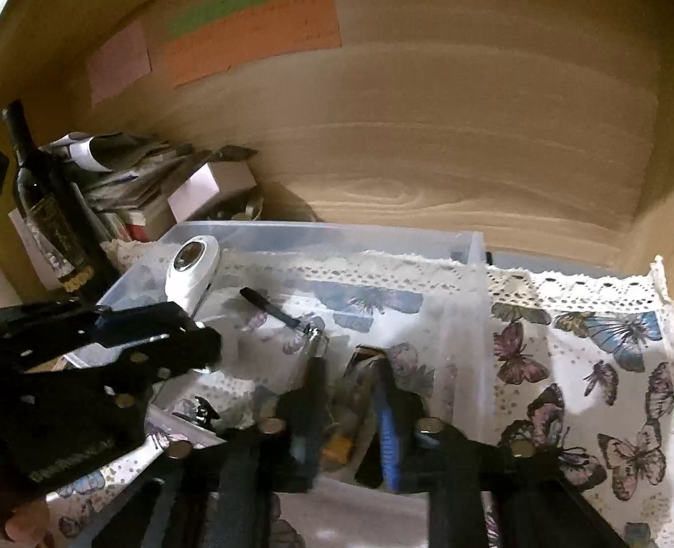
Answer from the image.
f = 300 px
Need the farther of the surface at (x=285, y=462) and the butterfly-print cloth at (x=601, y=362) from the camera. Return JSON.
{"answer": "butterfly-print cloth at (x=601, y=362)"}
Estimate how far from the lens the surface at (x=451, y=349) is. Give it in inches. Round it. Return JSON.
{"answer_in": 8}
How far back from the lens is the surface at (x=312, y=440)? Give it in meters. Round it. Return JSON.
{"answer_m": 0.08}
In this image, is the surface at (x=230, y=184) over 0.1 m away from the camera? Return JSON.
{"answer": true}
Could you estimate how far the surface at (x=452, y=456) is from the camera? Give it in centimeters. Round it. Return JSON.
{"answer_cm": 6}
